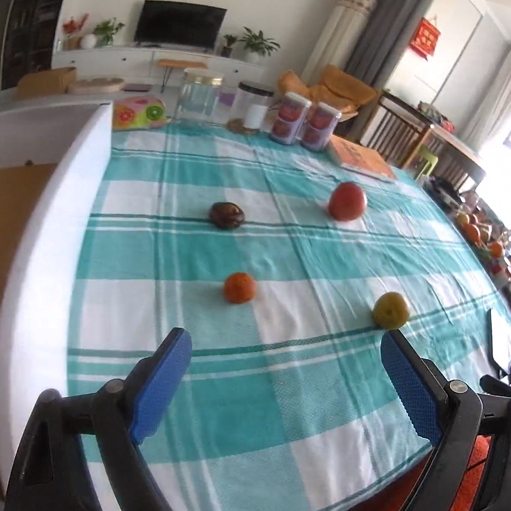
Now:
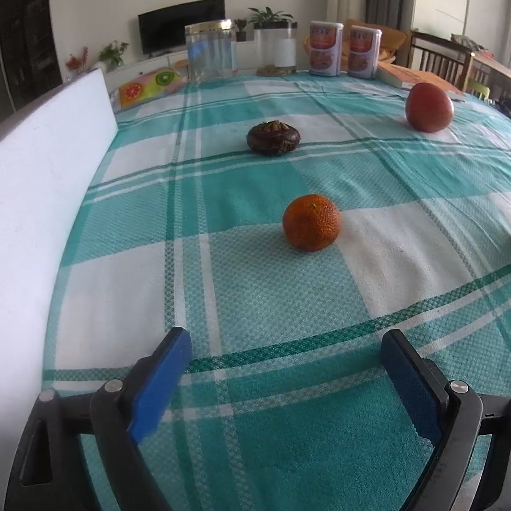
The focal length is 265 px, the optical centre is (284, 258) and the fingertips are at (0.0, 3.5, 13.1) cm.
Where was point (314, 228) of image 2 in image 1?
[240, 293]
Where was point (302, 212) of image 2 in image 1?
[235, 283]
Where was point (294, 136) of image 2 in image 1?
[240, 218]
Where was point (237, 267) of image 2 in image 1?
[196, 305]
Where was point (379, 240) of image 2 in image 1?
[276, 302]
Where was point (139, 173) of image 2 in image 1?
[131, 217]
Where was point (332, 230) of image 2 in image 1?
[249, 296]
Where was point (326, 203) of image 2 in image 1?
[249, 280]
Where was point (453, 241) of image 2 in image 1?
[321, 309]
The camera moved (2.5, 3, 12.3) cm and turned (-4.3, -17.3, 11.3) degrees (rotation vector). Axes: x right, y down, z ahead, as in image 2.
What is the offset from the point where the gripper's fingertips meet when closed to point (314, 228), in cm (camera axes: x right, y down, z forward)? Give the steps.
Same point in image 1: (240, 293)
Lens distortion: small
With the camera's turn undone = (240, 293) rotated by (4.3, 17.3, -11.3) degrees = (326, 273)
Shift in y = 273 - 228 = 45 px
Pixels from centre = 273 - 258 = 15 px
Depth = (focal length × move down - pixels from centre × move ahead) / shift = (265 × 3 - 15 × 12.3) / 45 = (795 - 184.5) / 45 = 610.5 / 45 = 13.6 cm
Right of the camera = (x - centre x) × depth / focal length = (314 - 284) × 13.6 / 265 = 1.5 cm
Down from the camera = (y - centre y) × depth / focal length = (228 - 258) × 13.6 / 265 = -1.5 cm
Offset = (right, down, depth) - fingertips = (1.5, -1.5, 13.6) - (0.0, 3.5, 13.1) = (1.5, -5.0, 0.5) cm
Between the fingers? no
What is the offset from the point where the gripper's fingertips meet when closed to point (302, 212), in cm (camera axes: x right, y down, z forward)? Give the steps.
Same point in image 1: (235, 283)
Lens distortion: small
With the camera's turn undone = (235, 283) rotated by (4.3, 17.3, -11.3) degrees = (319, 264)
Shift in y = 264 - 212 = 52 px
Pixels from centre = 264 - 258 = 6 px
Depth = (focal length × move down - pixels from centre × move ahead) / shift = (265 × 3 - 6 × 12.3) / 52 = (795 - 73.8) / 52 = 721.2 / 52 = 13.9 cm
Right of the camera = (x - centre x) × depth / focal length = (302 - 284) × 13.9 / 265 = 0.9 cm
Down from the camera = (y - centre y) × depth / focal length = (212 - 258) × 13.9 / 265 = -2.4 cm
Offset = (right, down, depth) - fingertips = (0.9, -2.4, 13.9) - (0.0, 3.5, 13.1) = (0.9, -5.9, 0.8) cm
Between the fingers? no
